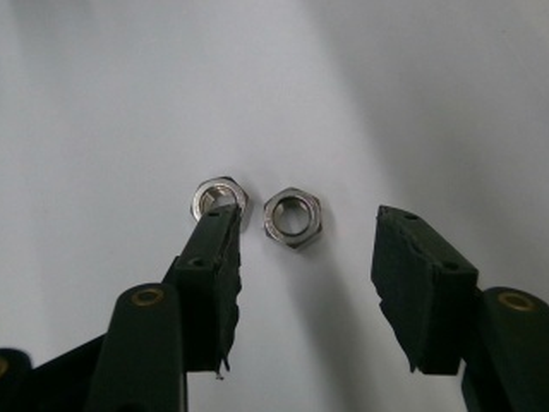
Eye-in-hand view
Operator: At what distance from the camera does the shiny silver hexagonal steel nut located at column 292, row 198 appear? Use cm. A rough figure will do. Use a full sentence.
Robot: Seen from the camera, the shiny silver hexagonal steel nut located at column 292, row 198 lies at a depth of 14 cm.
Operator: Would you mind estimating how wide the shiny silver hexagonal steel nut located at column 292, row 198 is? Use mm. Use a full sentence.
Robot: The shiny silver hexagonal steel nut located at column 292, row 198 is roughly 21 mm across.
